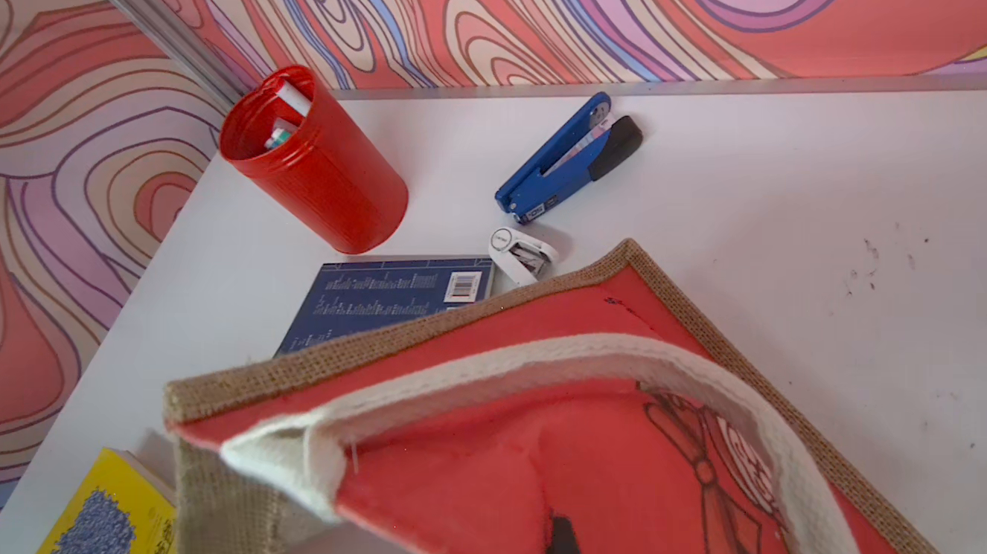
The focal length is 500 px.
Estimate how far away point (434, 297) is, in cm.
46.8
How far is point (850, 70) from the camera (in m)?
0.494
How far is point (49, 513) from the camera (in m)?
0.515
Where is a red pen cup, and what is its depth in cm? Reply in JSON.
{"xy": [326, 175], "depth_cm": 47.0}
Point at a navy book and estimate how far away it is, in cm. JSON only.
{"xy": [365, 295], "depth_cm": 48.5}
